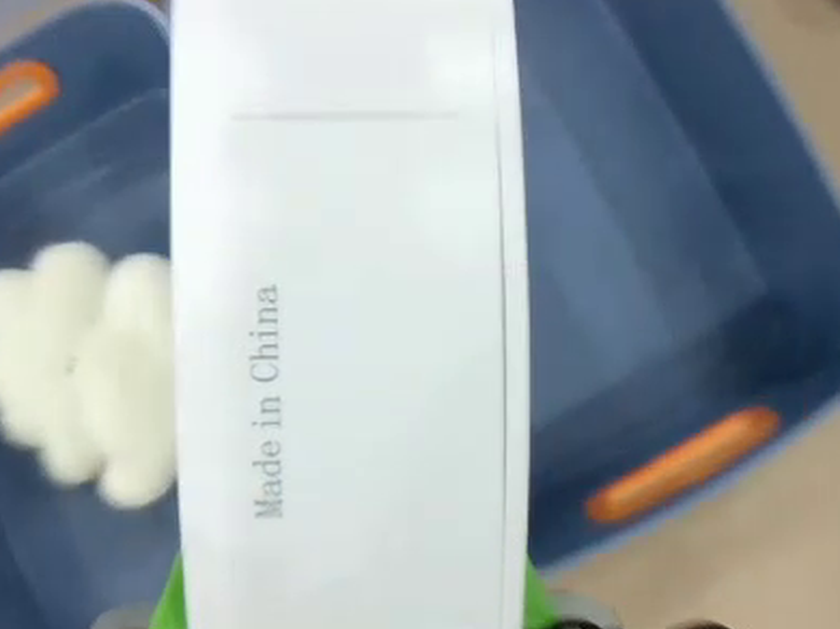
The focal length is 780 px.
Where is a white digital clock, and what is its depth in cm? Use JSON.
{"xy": [347, 352], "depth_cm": 10.4}
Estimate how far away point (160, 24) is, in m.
0.297
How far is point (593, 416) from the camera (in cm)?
35.3
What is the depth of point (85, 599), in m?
0.363
